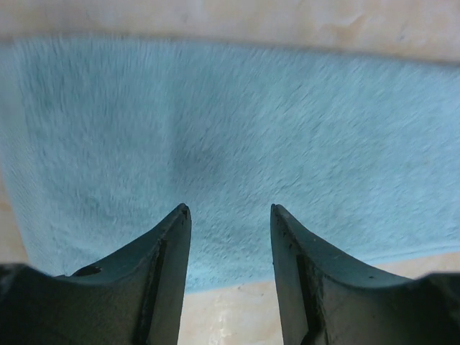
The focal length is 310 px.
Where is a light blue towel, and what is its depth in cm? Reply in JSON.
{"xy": [143, 125], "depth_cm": 16.7}
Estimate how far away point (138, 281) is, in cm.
6.7
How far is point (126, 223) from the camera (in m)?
0.18
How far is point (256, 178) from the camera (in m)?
0.20
